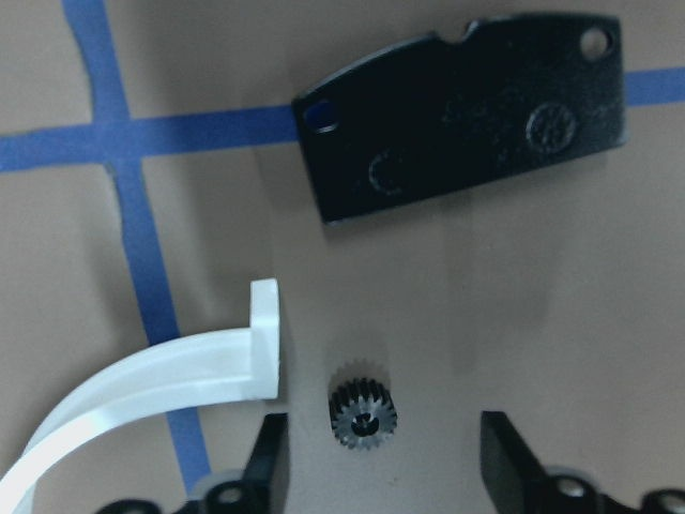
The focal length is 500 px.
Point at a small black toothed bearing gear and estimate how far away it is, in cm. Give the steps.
Pixel: (362, 407)
Edges: (351, 381), (373, 446)
Size in the image = sqrt((373 - 351)^2 + (446 - 381)^2) = 69 px
Actual size: about 2.2 cm
Distance from the camera = focal length * actual size / size in the image = 500 * 2.2 / 69 = 15.9 cm
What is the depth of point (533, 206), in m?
0.153
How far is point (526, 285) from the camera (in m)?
0.162
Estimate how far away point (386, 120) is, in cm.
12.9
